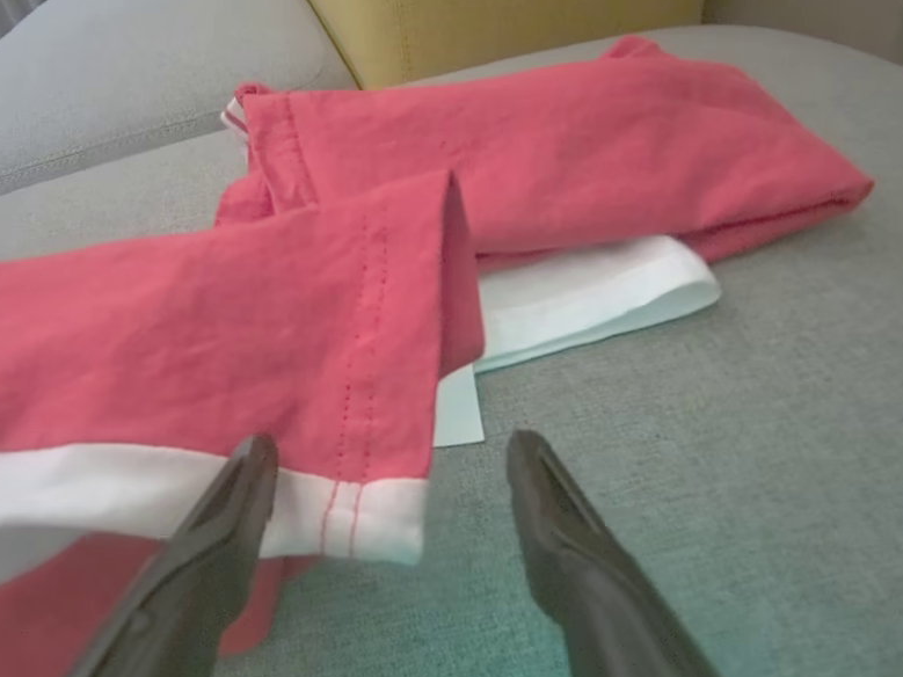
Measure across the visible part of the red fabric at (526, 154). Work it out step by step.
Actual size ≈ 19.9 cm
Opposite edges: (250, 166), (823, 142)
Size in pixels = √((823 - 250)² + (166 - 142)²) = 574 px
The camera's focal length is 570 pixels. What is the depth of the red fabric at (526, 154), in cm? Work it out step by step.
Distance from the camera = focal length × actual size / size in pixels = 570 × 19.9 / 574 = 19.8 cm
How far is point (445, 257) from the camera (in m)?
0.11
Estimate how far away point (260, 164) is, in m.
0.20
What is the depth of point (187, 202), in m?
0.28
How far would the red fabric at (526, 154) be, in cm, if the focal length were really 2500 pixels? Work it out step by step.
Distance from the camera = focal length × actual size / size in pixels = 2500 × 19.9 / 574 = 86.7 cm
